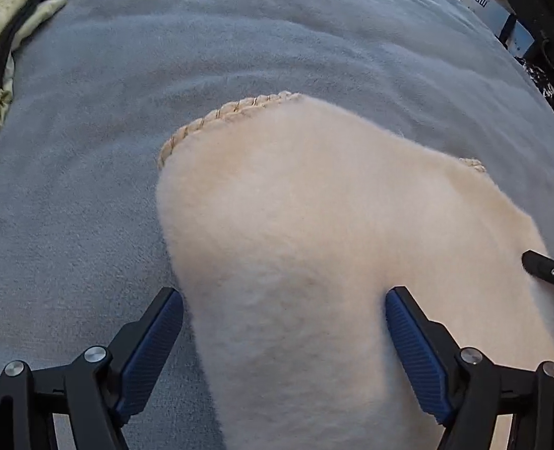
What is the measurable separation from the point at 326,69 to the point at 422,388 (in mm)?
284

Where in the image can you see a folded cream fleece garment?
(331,234)

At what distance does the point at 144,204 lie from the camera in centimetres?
18.5

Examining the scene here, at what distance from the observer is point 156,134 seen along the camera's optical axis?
20.6 cm

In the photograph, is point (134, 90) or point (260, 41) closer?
point (134, 90)

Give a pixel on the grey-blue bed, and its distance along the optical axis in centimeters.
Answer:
(231, 21), 27.9 centimeters

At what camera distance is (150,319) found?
3.61 inches

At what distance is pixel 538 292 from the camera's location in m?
0.186

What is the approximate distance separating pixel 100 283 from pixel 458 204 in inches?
9.25

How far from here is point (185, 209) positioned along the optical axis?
0.411 ft

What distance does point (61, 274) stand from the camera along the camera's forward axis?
0.154m

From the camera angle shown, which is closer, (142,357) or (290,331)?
(142,357)

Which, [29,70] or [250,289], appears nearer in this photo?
[250,289]

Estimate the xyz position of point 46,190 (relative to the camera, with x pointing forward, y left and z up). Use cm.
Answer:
(17.1, 15.9, 2.2)

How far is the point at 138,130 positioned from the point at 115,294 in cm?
11.8

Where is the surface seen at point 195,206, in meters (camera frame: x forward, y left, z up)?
(0.125, 0.034, 0.008)

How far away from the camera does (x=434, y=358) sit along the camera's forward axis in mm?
75

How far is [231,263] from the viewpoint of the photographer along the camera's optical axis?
0.381ft

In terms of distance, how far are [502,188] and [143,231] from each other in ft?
1.122
